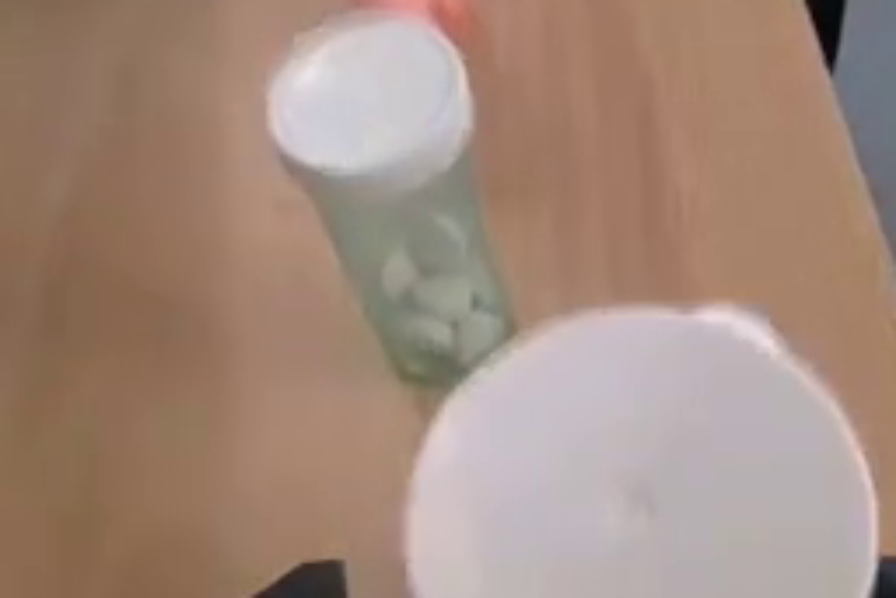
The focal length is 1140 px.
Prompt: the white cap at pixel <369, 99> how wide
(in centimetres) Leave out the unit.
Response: 2.7

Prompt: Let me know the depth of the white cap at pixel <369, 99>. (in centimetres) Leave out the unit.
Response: 14.7

